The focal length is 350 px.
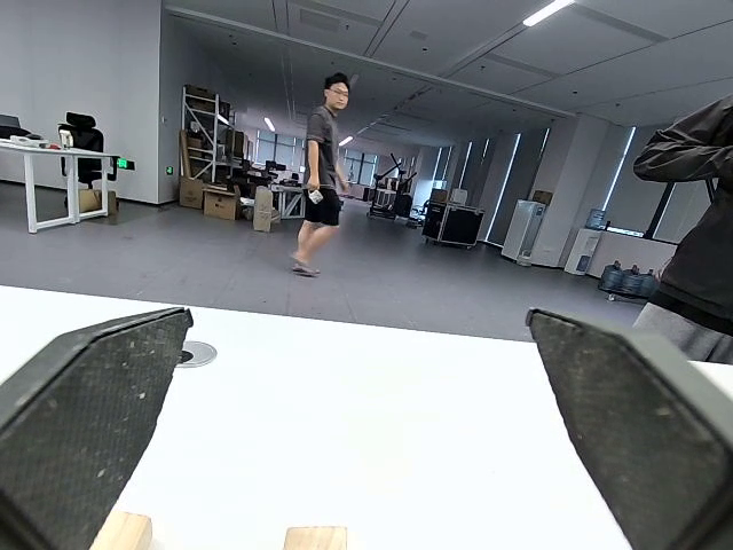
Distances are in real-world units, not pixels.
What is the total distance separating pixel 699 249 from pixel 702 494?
1350 mm

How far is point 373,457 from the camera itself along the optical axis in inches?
11.79

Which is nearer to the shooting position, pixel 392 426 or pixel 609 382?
pixel 609 382

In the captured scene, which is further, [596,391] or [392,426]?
[392,426]

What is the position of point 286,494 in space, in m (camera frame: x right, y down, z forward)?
(-0.054, 0.142, 0.253)

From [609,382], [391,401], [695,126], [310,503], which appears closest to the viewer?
[609,382]

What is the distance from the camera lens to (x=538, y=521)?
0.881 feet

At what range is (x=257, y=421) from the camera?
1.033ft

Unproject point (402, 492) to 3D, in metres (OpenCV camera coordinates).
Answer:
(0.032, 0.151, 0.272)

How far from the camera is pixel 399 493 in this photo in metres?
0.270

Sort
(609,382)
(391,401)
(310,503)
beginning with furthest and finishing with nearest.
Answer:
(391,401) → (310,503) → (609,382)

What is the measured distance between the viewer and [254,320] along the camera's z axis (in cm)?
48.9

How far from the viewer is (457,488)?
11.22 inches

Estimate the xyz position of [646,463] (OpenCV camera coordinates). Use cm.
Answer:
(5.1, 2.9, 6.2)

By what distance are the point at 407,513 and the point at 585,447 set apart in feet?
0.722

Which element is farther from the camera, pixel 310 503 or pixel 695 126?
pixel 695 126

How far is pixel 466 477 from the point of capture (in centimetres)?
29.7

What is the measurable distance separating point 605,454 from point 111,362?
0.326ft

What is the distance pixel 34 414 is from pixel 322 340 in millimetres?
419

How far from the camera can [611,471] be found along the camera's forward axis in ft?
0.227

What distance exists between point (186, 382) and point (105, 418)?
0.311 meters

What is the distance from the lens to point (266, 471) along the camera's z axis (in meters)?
0.268
